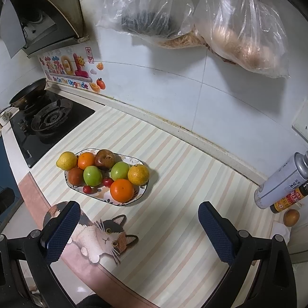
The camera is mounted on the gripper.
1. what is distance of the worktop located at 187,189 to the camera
That's 16.0 in.
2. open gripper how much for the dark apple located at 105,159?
2.4 in or so.
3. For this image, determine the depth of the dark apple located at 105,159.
Looks like 16.3 in.
